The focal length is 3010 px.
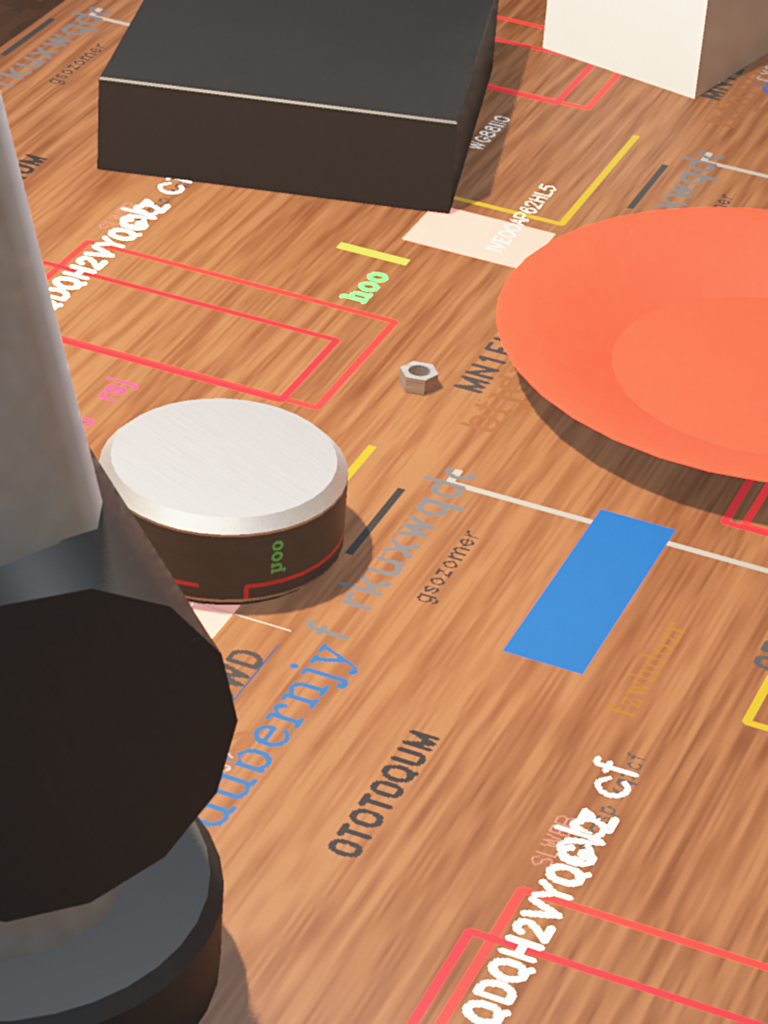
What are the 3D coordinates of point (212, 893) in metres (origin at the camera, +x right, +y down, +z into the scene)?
(-0.047, 0.106, 0.834)

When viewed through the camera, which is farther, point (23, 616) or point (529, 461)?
point (529, 461)

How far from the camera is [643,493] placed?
3.573ft

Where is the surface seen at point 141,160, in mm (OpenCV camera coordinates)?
(-102, -149, 1273)

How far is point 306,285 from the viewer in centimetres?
120.5

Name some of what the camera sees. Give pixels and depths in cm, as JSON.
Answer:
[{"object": "can", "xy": [232, 496], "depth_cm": 100.4}]

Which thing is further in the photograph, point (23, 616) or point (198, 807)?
point (198, 807)

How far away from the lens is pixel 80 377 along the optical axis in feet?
3.714

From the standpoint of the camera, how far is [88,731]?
2.465 ft

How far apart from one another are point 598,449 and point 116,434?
188mm

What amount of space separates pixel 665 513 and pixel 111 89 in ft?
1.086

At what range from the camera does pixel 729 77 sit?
55.24 inches

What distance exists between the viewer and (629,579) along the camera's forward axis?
1041 mm

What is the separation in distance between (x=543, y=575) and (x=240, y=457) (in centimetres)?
11.2

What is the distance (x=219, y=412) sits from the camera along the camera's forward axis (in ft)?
3.441

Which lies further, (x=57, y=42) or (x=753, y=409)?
(x=57, y=42)

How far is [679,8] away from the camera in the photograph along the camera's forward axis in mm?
1365

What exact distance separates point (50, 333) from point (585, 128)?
0.653 m
